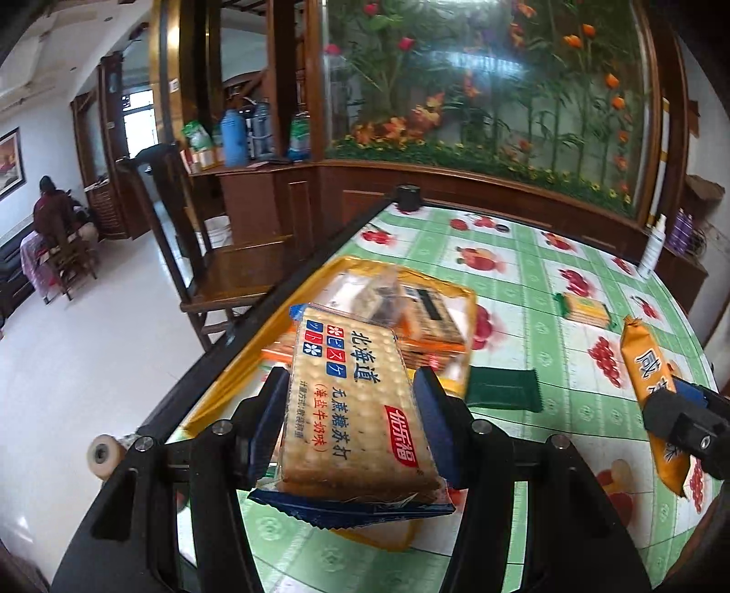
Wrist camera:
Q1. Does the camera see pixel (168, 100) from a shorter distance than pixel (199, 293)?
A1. nope

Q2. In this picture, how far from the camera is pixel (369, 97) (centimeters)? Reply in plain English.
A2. Estimated at 113.5 centimetres.

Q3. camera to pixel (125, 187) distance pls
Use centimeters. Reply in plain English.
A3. 238.6 centimetres or so.

